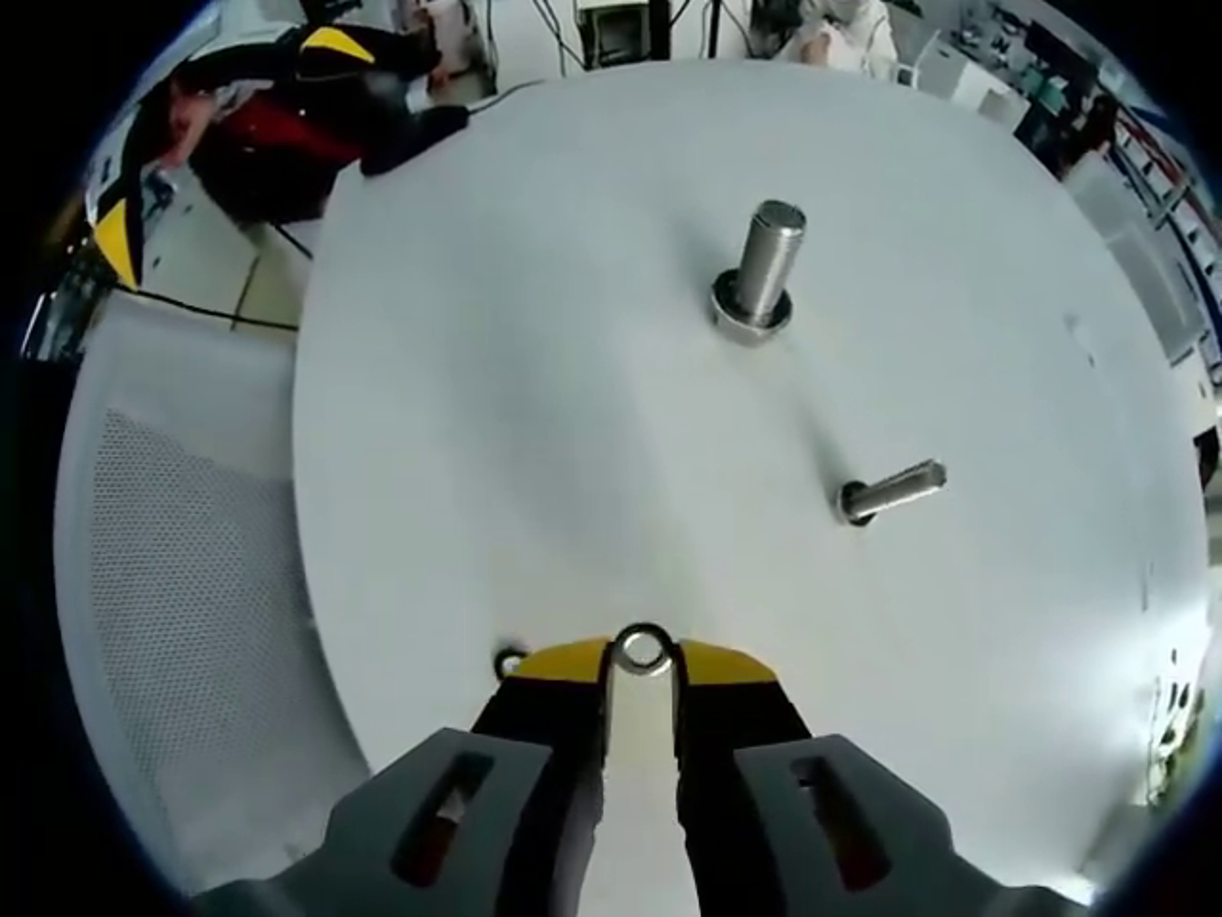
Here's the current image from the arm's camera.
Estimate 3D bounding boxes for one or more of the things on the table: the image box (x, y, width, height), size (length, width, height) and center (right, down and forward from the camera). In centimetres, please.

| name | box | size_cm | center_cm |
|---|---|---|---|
| silver metal bolt | [838, 460, 109, 65] | [1.6, 1.0, 5.9] | [9.3, 1.2, 11.6] |
| silver metal bolt | [712, 201, 94, 145] | [3.4, 2.5, 6.7] | [5.5, -6.6, 13.9] |

